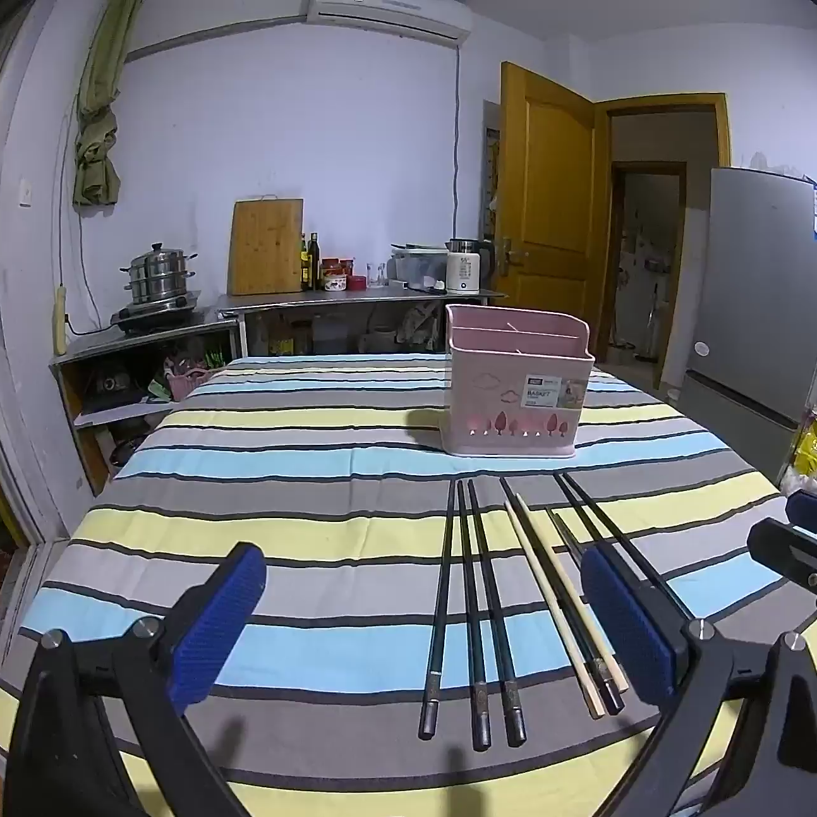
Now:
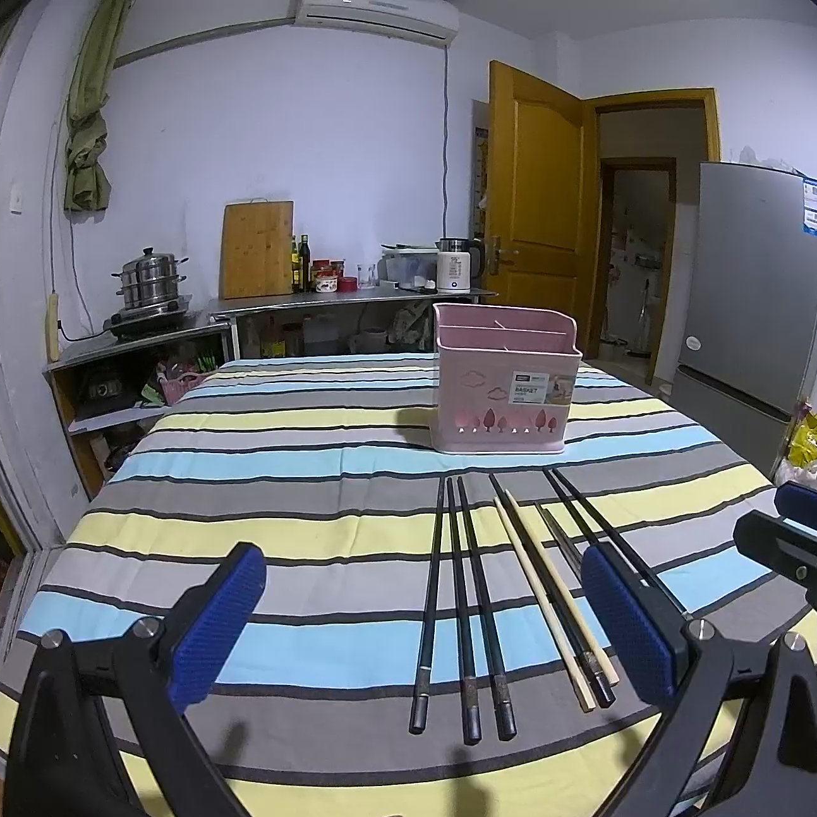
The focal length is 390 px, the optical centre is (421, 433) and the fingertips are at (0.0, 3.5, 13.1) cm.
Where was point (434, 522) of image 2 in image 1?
[445, 526]
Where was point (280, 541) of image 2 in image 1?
[290, 542]
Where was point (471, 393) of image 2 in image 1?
[484, 396]
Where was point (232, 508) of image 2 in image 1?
[241, 507]
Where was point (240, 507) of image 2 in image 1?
[248, 507]
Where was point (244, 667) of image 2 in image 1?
[249, 670]
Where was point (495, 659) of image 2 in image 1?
[505, 665]
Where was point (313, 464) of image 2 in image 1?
[323, 464]
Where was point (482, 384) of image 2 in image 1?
[495, 386]
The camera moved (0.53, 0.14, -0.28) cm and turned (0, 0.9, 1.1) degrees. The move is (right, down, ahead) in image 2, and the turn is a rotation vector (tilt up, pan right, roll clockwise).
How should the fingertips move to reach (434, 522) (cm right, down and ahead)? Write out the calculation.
Same point in image 1: (445, 526)
Lens distortion: small
With the camera's turn undone = (445, 526) rotated by (0, -0.9, -1.1) degrees = (441, 525)
Parallax in x = 441 - 434 = 7 px, too small to triangulate
Depth ≈ 29.9 cm
Right of the camera ≈ 1.1 cm
Down from the camera ≈ 7.0 cm
From the fingertips = (right, down, depth) - fingertips = (1.1, 7.0, 29.9) - (0.0, 3.5, 13.1) = (1.1, 3.5, 16.8) cm
Would closing now pinch that exact spot? no
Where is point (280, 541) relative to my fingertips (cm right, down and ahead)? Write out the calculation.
Same point in image 1: (290, 542)
Lens distortion: small
With the camera's turn undone = (290, 542) rotated by (0, -0.9, -1.1) degrees = (285, 545)
Parallax in x = 285 - 280 = 5 px, too small to triangulate
Depth ≈ 27.1 cm
Right of the camera ≈ -10.5 cm
Down from the camera ≈ 8.1 cm
From the fingertips = (right, down, depth) - fingertips = (-10.5, 8.1, 27.1) - (0.0, 3.5, 13.1) = (-10.5, 4.6, 14.0) cm
Would closing now pinch that exact spot? no
